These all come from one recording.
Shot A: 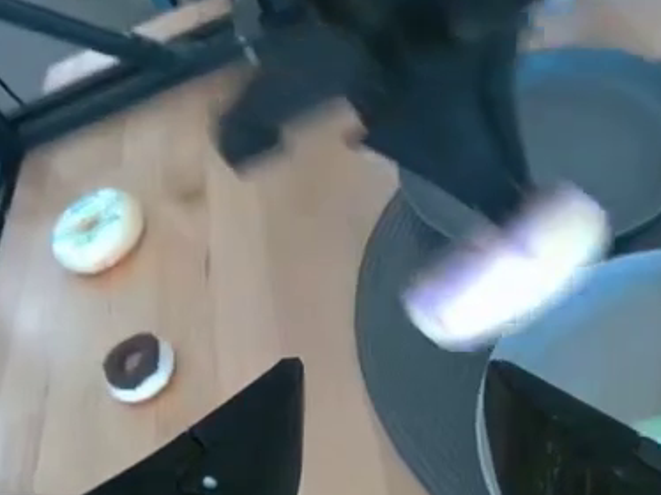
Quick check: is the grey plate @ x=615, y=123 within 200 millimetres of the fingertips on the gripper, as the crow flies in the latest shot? no
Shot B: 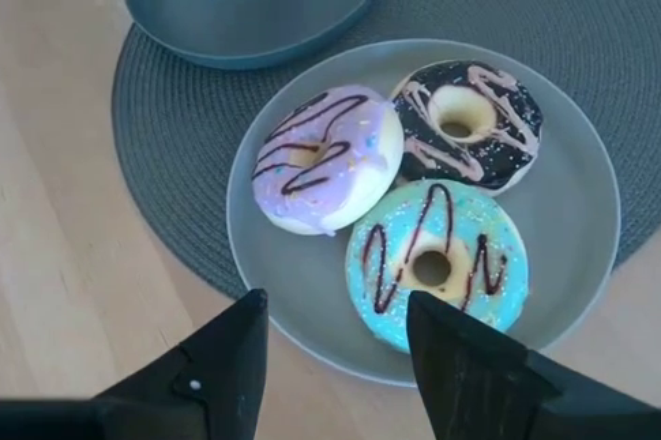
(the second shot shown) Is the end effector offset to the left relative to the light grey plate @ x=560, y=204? yes
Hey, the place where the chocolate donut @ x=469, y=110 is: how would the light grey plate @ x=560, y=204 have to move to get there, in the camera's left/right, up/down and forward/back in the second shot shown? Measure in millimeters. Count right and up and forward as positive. (-45, +50, +6)
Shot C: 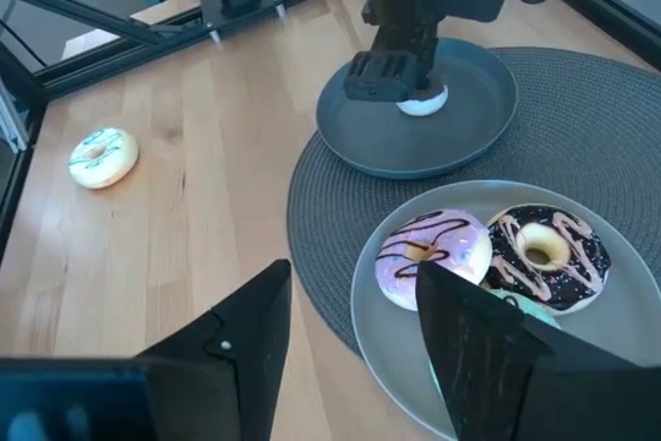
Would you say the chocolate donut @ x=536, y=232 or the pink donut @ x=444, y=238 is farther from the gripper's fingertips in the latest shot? chocolate donut
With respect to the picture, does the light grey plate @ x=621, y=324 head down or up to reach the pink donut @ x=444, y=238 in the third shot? up
